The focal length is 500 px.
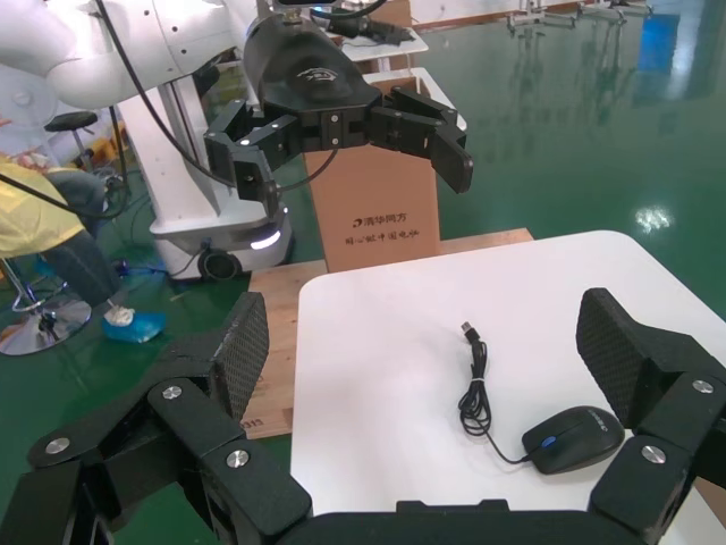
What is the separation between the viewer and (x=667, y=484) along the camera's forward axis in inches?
2.79

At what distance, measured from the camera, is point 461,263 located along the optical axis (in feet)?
2.627

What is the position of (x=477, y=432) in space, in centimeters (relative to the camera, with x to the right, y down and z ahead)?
(12.4, 17.3, 52.8)

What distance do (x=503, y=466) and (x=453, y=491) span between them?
0.195ft

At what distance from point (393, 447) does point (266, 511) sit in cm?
47.7

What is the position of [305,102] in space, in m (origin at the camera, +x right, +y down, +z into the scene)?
(-0.038, -0.115, 0.338)

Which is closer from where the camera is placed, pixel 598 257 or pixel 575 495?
pixel 575 495

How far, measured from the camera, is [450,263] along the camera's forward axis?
2.633 feet

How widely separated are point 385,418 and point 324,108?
1.165ft

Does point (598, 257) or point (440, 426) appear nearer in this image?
point (440, 426)

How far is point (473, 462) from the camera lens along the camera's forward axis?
1.633 feet

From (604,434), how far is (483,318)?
0.241 m

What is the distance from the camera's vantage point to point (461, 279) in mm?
764

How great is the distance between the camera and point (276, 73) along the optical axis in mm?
350

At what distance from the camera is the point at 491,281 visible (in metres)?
0.759

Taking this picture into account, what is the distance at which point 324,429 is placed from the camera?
0.548 m

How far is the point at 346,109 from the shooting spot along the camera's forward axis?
0.337 meters

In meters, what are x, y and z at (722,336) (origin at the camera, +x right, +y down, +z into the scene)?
(0.475, 0.085, 0.619)

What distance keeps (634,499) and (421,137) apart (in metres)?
0.292

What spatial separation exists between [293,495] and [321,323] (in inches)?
24.90
